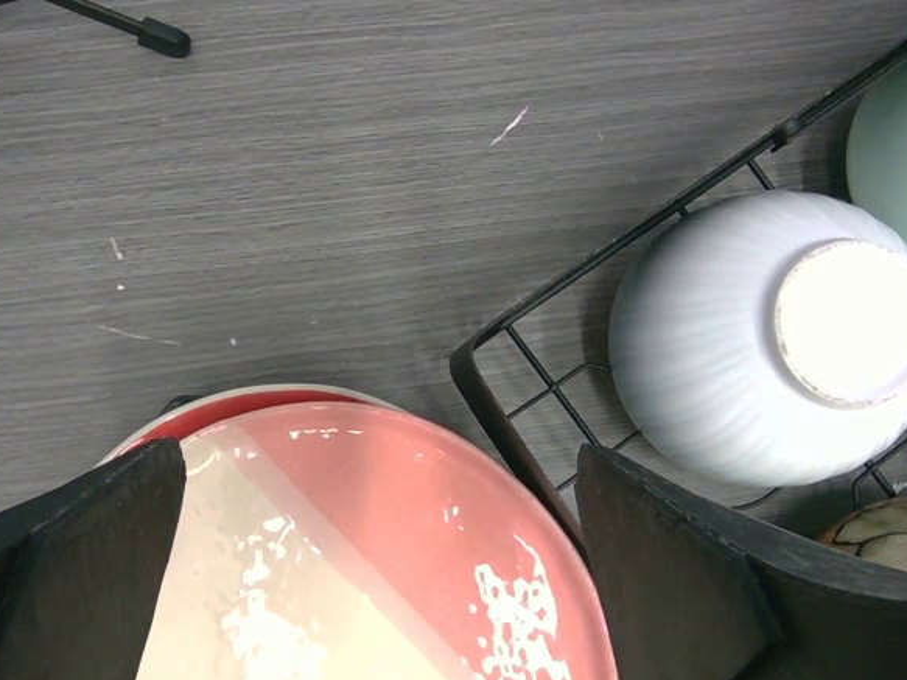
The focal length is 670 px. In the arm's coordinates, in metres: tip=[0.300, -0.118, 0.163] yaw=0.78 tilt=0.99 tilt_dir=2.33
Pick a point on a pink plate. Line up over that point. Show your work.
Pink plate: pixel (377, 610)
Where the gripper would land: (368, 456)
Gap right in the image ≈ 0.003 m
Gap up in the image ≈ -0.057 m
Image right, in the arm's axes = (cos(yaw), sin(yaw)) = (cos(0.78), sin(0.78)) = (0.711, 0.703)
Image up, in the arm's axes = (-sin(yaw), cos(yaw)) = (-0.703, 0.711)
Move = gap right · image right + gap up · image up = 0.003 · (0.711, 0.703) + (-0.057) · (-0.703, 0.711) = (0.042, -0.038) m
New position = tip + move = (0.300, -0.118) + (0.042, -0.038) = (0.342, -0.156) m
Distance to move = √(0.042² + (-0.038)²) = 0.057 m
Already lined up (within 0.02 m)? 0.057 ≥ 0.02, so no
